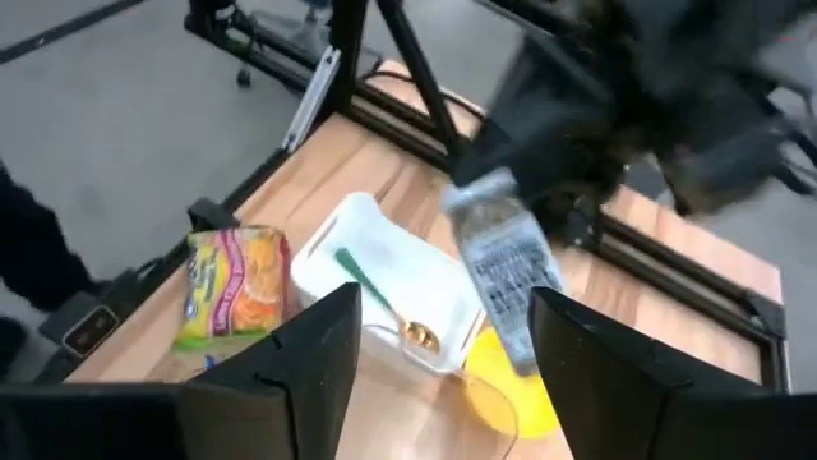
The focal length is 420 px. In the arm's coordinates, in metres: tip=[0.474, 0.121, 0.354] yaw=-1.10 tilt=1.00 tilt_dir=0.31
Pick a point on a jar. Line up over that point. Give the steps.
Jar: at (503, 267)
Spot straight below the gripper: below the image
Gap right in the image: about 0.055 m
Gap up in the image: about 0.057 m
Image right, in the arm's axes = (cos(yaw), sin(yaw)) = (cos(-1.10), sin(-1.10)) = (0.454, -0.891)
Image up, in the arm's axes = (-sin(yaw), cos(yaw)) = (0.891, 0.454)
Move = gap right * image right + gap up * image up = 0.055 * (0.454, -0.891) + 0.057 * (0.891, 0.454) = (0.076, -0.023) m
New position = tip + move = (0.474, 0.121) + (0.076, -0.023) = (0.550, 0.098) m
Distance to move = sqrt(0.076^2 + (-0.023)^2) = 0.079 m
Already lined up (within 0.02 m)? 0.079 >= 0.02, so no
